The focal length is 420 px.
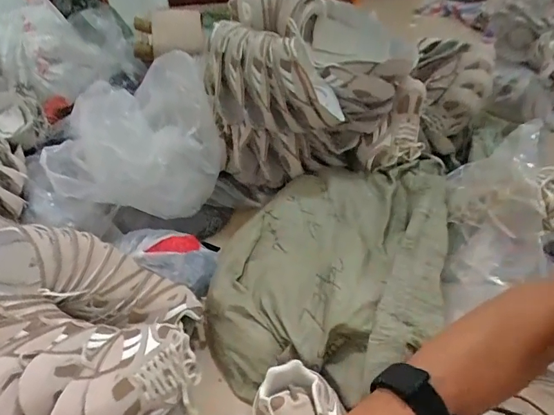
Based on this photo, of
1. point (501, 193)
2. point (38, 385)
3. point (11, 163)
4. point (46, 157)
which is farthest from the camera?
point (46, 157)

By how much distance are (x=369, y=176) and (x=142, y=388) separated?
66.3cm

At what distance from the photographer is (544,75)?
1535 mm

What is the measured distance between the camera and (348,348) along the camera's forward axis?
0.74 meters

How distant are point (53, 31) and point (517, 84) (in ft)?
6.55

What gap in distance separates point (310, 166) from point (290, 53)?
0.31 meters

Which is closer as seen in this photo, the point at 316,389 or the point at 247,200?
the point at 316,389

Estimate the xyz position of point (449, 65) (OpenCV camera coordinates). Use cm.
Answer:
(53.6, -44.2, 130.8)

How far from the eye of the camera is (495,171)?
914 millimetres

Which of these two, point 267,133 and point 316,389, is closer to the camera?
point 316,389

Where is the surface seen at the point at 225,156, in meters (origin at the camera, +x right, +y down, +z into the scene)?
(-0.141, -0.139, 1.140)

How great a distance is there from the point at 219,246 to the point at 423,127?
0.66m

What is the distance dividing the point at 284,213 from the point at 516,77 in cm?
113.3

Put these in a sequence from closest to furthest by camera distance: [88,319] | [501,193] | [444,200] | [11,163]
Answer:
[88,319]
[501,193]
[444,200]
[11,163]

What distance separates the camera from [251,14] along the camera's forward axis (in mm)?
1064

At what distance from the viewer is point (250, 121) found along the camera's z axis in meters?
1.06

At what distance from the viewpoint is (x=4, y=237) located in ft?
2.65

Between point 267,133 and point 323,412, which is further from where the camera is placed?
point 267,133

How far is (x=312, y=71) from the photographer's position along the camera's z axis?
108.6 centimetres

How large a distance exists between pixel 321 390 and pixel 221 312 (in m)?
0.26

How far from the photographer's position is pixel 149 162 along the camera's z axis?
3.324ft

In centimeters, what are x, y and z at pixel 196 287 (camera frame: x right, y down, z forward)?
(-18.4, 18.2, 96.4)

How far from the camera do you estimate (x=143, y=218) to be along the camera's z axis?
1.08m
